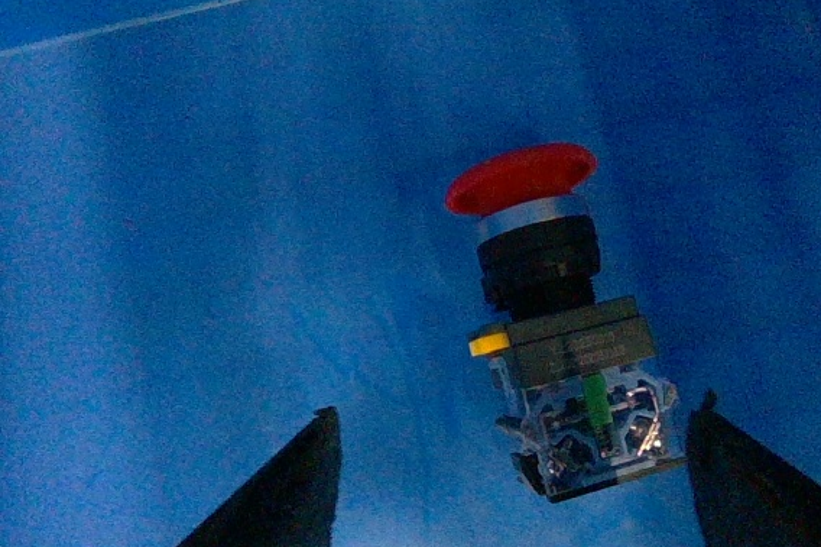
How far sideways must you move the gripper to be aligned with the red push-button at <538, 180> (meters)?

Right: 0.011 meters.

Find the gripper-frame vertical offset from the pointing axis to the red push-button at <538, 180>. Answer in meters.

Up: 0.023 meters.

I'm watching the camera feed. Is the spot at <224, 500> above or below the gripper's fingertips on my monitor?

Below.

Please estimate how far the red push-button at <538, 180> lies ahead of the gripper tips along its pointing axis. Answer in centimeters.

6.7 centimeters.

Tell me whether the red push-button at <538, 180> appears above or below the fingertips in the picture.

Above.

